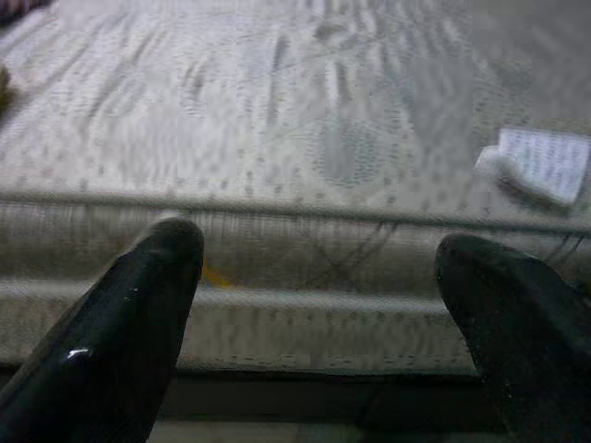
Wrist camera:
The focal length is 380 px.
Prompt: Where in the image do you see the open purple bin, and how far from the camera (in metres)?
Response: I can't answer that: there isn't an open purple bin in the photo.

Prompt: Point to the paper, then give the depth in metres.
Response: (540, 164), 0.283 m

